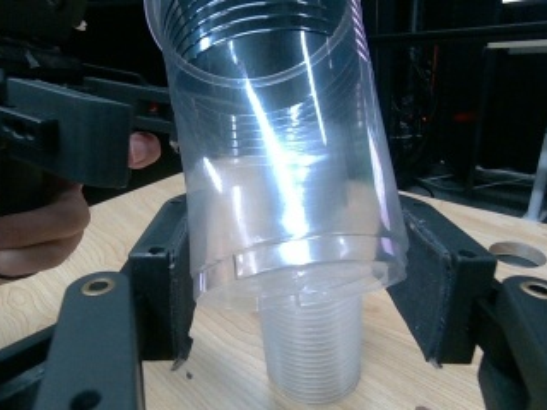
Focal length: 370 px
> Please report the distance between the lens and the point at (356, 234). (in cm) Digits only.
7.0
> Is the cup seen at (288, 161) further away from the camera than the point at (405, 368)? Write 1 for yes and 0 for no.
0
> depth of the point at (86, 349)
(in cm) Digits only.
5.0
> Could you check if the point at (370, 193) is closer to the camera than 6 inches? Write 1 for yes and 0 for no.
1
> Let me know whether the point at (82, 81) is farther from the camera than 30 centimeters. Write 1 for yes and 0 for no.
0
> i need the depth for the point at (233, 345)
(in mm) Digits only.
311
